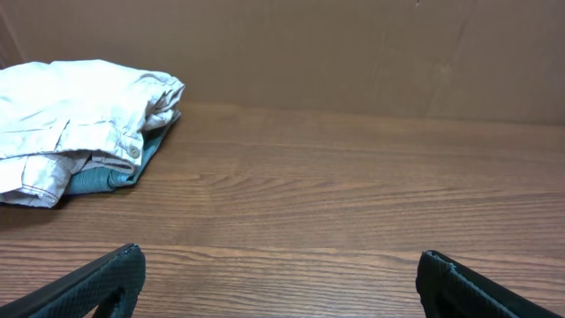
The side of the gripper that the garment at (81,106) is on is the left.
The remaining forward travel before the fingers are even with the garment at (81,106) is 26.3 centimetres.
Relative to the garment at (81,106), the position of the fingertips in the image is lower.
